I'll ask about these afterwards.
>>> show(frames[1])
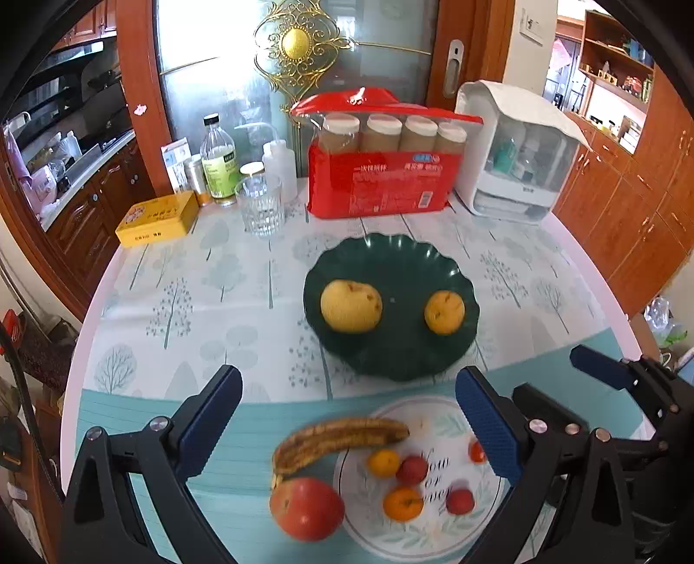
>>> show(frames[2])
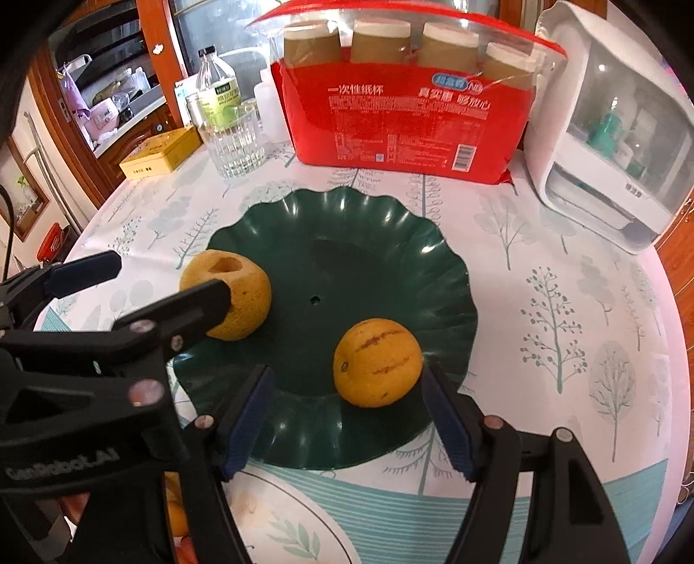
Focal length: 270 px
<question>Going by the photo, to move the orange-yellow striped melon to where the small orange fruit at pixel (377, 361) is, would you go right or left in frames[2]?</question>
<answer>Right.</answer>
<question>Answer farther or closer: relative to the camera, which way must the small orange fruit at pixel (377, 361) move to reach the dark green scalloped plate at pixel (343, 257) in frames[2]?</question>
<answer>Farther.</answer>
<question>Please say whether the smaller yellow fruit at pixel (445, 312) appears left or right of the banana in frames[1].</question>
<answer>Right.</answer>
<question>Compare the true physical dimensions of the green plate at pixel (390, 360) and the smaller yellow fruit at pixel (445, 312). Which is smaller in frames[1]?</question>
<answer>The smaller yellow fruit.</answer>
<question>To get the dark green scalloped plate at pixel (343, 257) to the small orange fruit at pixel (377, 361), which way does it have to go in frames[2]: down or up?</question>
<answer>Down.</answer>
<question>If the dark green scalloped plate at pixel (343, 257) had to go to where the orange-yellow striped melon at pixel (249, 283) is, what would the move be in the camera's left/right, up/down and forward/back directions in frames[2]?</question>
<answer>Left 2.4 in / down 1.0 in / back 2.4 in.</answer>
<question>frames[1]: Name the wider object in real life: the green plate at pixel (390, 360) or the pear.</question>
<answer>The green plate.</answer>
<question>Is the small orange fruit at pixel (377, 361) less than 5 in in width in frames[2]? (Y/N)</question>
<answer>Y.</answer>
